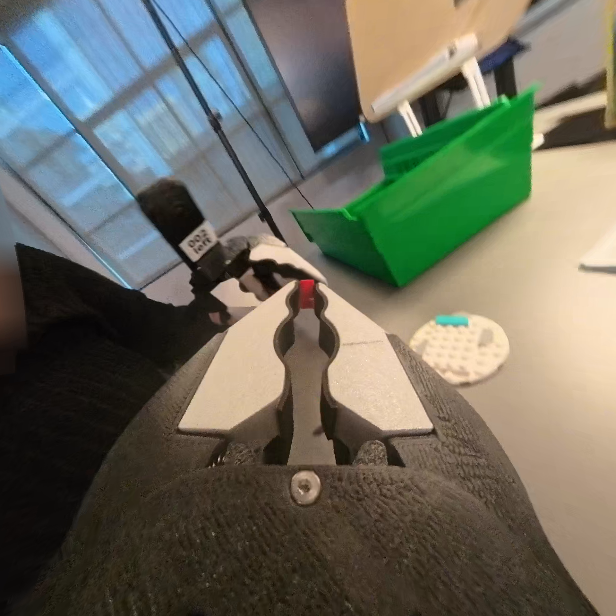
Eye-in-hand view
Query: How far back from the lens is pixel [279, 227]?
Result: 279.7 cm
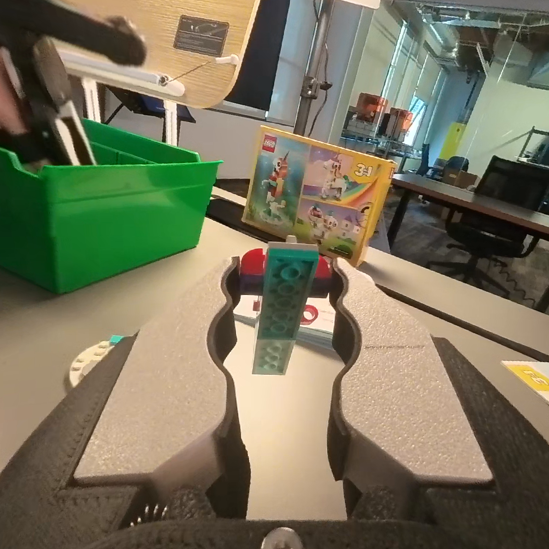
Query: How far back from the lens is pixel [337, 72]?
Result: 504.4 cm
